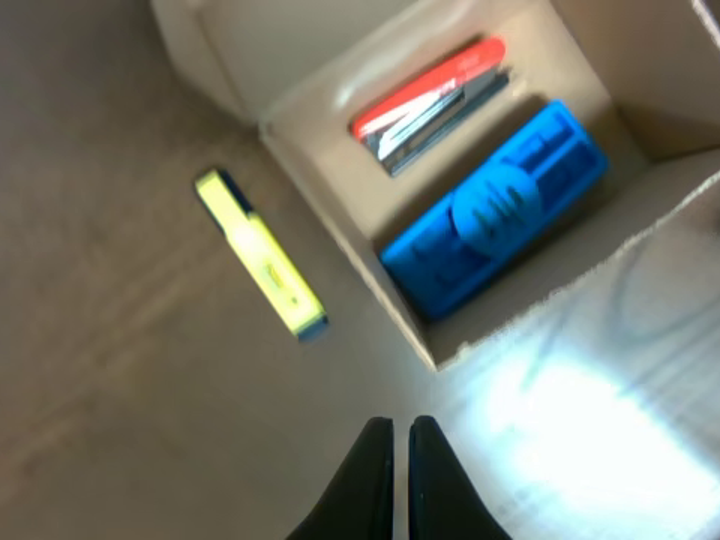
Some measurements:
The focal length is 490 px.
### Which is the far one, point [591, 45] or point [371, 275]?
point [591, 45]

### For this image, is point [227, 324] less than 10 centimetres away from the camera? (yes/no)
no

### Given point [384, 387] and point [501, 39], return the one farther from the camera.
point [384, 387]

### Point [515, 111] — depth in centimeters?
approximately 30.0 centimetres

### Would you say point [579, 56] sits under 10 centimetres away from the camera? (yes/no)
no

### Find the distance between point [591, 45] and point [384, 387]. Give it in centimeters.
approximately 25.0 centimetres

